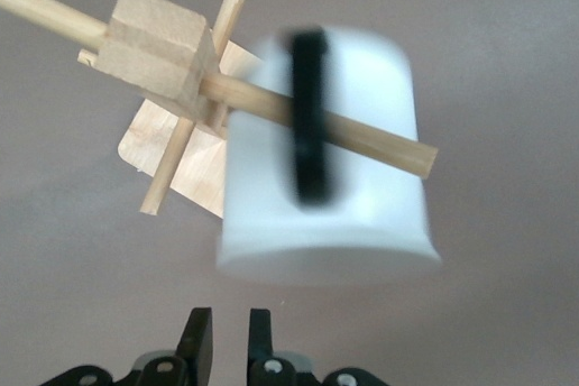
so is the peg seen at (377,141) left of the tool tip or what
no
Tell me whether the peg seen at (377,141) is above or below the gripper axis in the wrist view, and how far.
7.8 centimetres up
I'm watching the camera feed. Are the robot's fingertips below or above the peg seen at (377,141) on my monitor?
below
